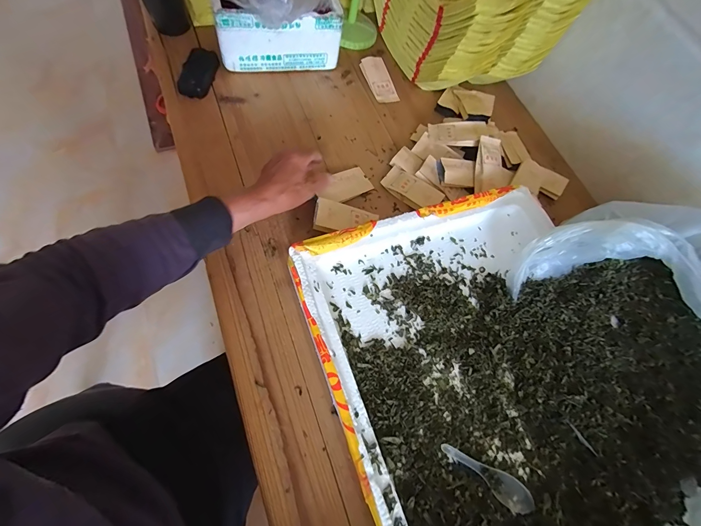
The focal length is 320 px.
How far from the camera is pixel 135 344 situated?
896 millimetres

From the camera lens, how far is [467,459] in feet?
1.32

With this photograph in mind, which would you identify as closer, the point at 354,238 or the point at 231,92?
the point at 354,238

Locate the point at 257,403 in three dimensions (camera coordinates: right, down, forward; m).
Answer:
(-0.121, 0.183, 0.419)

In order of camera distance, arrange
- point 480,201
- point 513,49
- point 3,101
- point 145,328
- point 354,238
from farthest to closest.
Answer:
point 3,101, point 145,328, point 513,49, point 480,201, point 354,238

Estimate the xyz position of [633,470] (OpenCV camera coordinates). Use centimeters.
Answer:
(34.9, 25.6, 39.9)

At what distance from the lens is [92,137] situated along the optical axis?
1.12 metres

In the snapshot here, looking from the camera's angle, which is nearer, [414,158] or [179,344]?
[414,158]

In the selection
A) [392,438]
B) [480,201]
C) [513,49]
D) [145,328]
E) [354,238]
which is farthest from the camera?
[145,328]

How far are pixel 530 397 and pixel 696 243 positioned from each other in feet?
0.97

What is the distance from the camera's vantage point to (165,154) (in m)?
1.14

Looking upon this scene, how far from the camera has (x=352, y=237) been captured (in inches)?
18.43

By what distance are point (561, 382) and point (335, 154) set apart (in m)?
0.50

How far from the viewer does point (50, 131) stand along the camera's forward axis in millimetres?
1087

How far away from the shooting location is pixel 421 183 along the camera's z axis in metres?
0.58

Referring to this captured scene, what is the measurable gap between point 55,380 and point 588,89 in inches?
54.14

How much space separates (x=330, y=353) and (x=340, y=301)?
83 millimetres

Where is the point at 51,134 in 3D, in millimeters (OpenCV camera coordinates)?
(-1003, -433, 1082)

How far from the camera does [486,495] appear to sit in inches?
15.76

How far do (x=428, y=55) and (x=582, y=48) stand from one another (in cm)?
28.6

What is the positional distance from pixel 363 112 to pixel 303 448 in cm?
59.6

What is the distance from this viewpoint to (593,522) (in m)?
0.38
